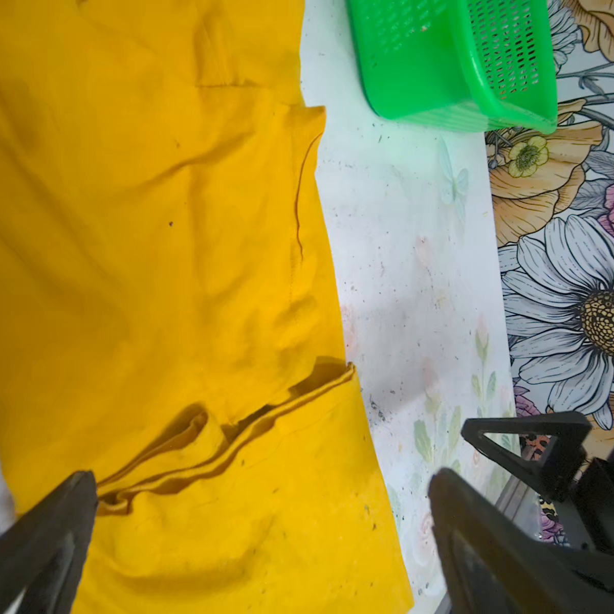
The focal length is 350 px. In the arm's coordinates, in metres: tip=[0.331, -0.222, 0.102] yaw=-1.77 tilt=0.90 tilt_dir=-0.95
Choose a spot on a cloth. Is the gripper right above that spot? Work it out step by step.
Cloth: pixel (84, 146)
Spot straight below the gripper: (152, 443)
Error right in the image ≈ -0.034 m
Error up in the image ≈ 0.113 m
Image right, in the arm's axes = (cos(yaw), sin(yaw)) = (cos(-1.77), sin(-1.77)) = (-0.198, -0.980)
Image up, in the arm's axes = (-sin(yaw), cos(yaw)) = (0.980, -0.198)
Move = error right × image right + error up × image up = -0.034 × (-0.198, -0.980) + 0.113 × (0.980, -0.198) = (0.117, 0.011) m
Target = tip + move = (0.331, -0.222) + (0.117, 0.011) = (0.448, -0.211) m
Distance to move = √(0.117² + 0.011²) = 0.118 m
Lined up (within 0.02 m)? 0.118 ≥ 0.02, so no
